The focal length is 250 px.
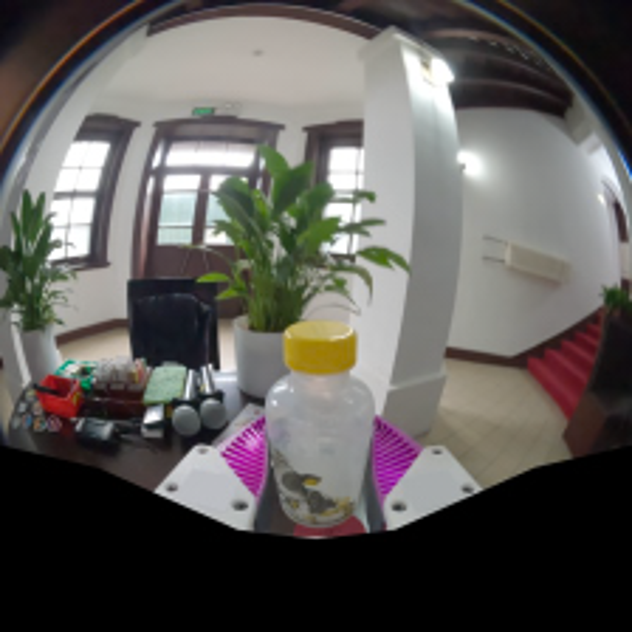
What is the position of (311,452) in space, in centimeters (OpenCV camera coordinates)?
(-0.2, 5.9, 9.4)

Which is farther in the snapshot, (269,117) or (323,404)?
(269,117)

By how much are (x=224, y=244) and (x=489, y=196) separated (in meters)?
3.636

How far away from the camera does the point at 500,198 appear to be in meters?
2.103

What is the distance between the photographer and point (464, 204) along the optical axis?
2.377 metres

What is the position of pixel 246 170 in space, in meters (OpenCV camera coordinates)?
(-1.035, -2.137, 3.094)

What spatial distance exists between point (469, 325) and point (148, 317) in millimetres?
3117

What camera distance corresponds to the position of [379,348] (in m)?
1.230

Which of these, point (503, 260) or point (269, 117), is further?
point (269, 117)

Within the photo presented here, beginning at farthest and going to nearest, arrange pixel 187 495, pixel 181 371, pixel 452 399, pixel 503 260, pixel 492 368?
pixel 492 368, pixel 503 260, pixel 452 399, pixel 181 371, pixel 187 495

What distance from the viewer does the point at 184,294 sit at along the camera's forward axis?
83.3 centimetres

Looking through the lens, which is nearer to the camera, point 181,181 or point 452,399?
point 452,399

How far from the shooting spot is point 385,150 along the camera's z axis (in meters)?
1.079

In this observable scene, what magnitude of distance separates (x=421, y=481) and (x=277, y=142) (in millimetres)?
3743

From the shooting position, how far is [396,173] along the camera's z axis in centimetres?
103.8

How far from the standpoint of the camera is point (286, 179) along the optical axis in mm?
391

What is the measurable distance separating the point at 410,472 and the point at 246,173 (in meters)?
3.868

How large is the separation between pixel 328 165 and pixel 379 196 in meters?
2.476

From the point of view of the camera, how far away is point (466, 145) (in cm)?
213.5

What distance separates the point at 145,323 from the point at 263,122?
325.1 centimetres

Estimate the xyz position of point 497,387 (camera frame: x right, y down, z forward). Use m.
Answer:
(1.850, 0.743, 1.924)

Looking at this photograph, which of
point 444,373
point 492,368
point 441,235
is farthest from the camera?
point 492,368

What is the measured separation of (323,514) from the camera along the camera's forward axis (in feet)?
0.349
